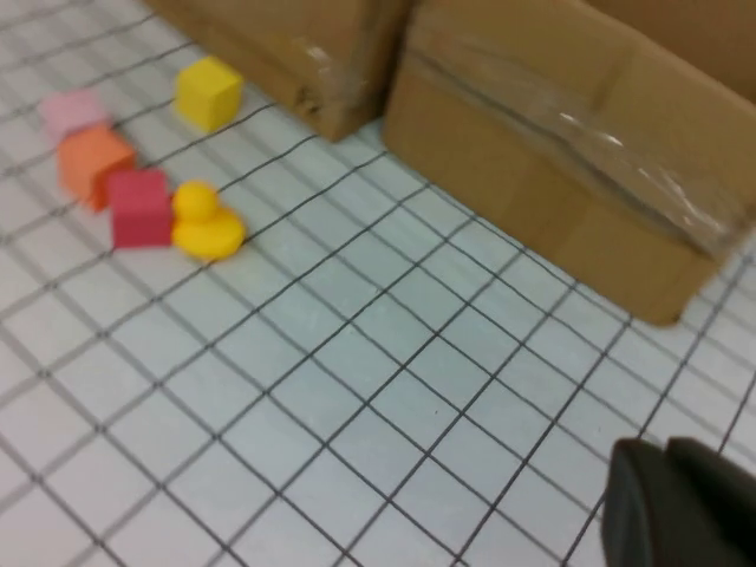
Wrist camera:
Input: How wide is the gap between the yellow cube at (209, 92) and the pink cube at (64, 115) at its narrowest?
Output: approx. 0.064 m
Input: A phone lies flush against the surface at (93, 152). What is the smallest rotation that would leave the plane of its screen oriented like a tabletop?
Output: approx. 5°
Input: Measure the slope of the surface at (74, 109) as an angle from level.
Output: approx. 5°
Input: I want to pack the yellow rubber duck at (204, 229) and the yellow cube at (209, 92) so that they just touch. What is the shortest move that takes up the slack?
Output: approx. 0.097 m
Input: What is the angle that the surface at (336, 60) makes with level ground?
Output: approx. 87°
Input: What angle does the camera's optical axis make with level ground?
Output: approx. 48°
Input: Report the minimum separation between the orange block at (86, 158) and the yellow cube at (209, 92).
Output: approx. 0.079 m
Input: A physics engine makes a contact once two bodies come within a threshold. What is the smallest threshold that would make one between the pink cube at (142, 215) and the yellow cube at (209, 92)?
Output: approx. 0.090 m
